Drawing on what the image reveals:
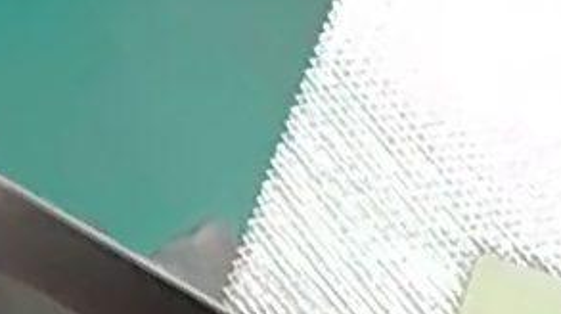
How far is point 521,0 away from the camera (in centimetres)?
44.6

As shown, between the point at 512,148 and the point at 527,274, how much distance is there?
0.050 m

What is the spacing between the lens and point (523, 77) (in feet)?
1.423

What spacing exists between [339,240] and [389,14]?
0.090 m

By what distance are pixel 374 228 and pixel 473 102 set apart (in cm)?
6.2

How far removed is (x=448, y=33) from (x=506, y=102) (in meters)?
0.035

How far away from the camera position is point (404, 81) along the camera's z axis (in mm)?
436

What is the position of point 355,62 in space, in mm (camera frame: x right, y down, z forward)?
(28, -36, 437)

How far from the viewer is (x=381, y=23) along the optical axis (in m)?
0.441

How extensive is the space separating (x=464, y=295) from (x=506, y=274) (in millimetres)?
17

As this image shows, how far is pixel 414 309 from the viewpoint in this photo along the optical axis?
1.342ft

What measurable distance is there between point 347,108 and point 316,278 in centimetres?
6.5

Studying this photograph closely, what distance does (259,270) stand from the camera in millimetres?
423

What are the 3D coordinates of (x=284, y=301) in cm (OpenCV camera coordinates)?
(0.1, 5.3, 42.0)

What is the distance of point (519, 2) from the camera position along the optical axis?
446mm

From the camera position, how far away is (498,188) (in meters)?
0.419

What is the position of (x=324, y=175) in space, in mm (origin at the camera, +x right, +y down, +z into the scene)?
(16, 7, 428)

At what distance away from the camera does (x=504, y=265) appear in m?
0.408
